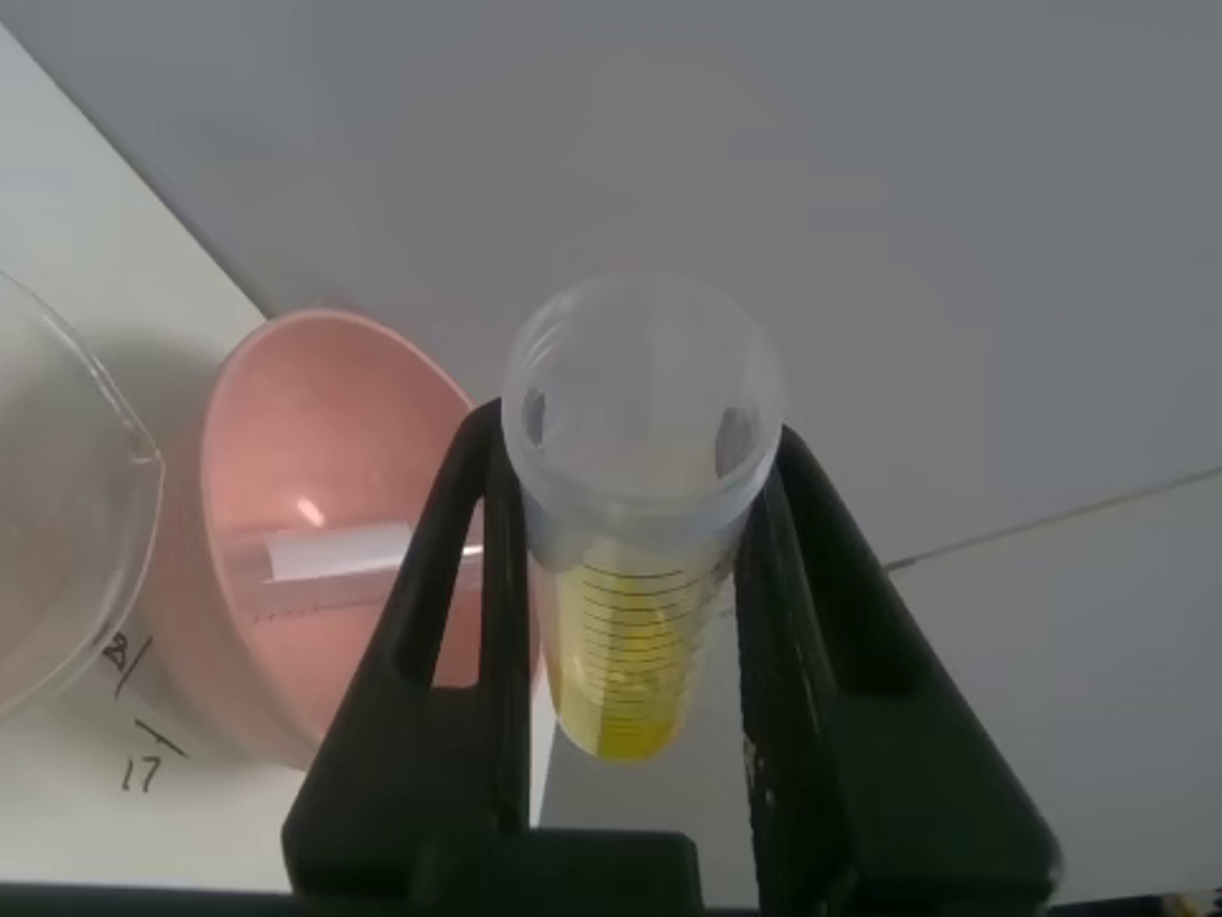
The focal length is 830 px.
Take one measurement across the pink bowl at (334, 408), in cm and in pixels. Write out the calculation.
Real span ≈ 13.0 cm
Opposite edges: (200, 711), (368, 320)
Span in pixels = sqrt((368 - 200)^2 + (711 - 320)^2) = 426 px
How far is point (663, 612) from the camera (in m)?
0.117
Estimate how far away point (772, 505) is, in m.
0.101
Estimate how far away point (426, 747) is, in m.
0.072
